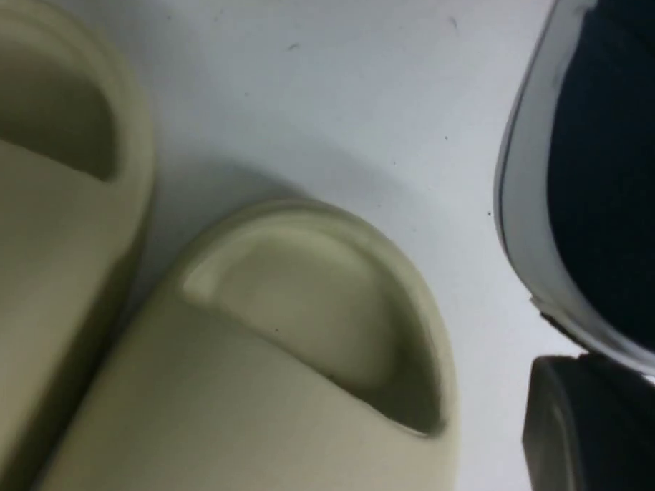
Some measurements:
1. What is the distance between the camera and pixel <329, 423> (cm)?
15.4
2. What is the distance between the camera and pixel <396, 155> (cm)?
20.4
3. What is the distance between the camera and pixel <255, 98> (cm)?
19.8
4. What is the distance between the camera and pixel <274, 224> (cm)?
17.7
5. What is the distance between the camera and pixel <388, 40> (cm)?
20.3
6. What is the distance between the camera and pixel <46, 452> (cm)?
15.3
